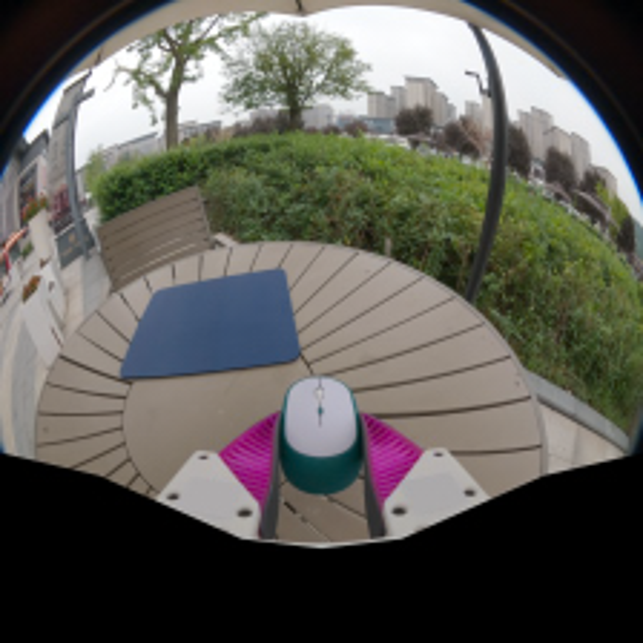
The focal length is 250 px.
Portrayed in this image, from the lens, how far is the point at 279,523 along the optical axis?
0.486 ft

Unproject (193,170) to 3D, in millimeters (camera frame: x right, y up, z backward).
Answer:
(-1711, 2000, -2583)

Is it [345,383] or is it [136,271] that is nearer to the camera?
[345,383]

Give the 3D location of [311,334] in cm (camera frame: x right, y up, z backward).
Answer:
(-1.3, -1.7, -31.4)

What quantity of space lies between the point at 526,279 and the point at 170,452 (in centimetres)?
167.2

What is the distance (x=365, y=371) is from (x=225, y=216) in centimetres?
249.0

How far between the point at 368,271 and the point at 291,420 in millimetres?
352

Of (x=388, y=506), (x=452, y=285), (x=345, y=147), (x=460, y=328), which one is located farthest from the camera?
(x=345, y=147)

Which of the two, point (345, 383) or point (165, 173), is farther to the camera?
point (165, 173)

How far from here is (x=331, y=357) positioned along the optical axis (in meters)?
0.286

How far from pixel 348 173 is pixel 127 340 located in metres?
1.859

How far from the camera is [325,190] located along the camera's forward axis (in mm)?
1778

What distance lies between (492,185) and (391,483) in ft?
2.419

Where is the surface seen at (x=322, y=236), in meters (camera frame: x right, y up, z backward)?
(0.009, 0.630, -1.826)

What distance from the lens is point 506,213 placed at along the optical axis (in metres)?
1.163

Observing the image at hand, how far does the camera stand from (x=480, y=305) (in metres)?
1.233

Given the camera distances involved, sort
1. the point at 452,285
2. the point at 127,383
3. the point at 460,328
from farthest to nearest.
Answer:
the point at 452,285, the point at 460,328, the point at 127,383

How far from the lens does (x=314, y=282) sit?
40.4cm

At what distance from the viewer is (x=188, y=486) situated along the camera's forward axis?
0.068 metres

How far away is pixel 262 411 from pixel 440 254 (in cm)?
136.3

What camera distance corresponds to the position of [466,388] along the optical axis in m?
0.243

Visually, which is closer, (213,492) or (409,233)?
(213,492)

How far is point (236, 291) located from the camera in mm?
384
